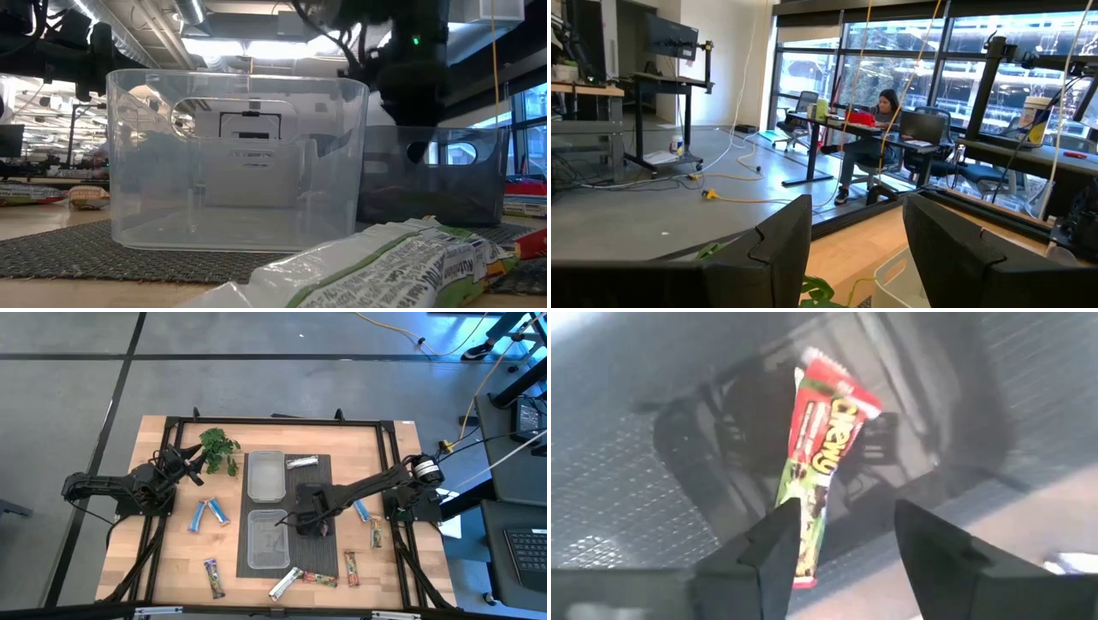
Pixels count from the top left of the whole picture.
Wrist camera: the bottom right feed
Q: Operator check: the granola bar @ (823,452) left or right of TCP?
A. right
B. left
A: B
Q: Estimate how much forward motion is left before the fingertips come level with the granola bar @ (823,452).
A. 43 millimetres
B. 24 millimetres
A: B
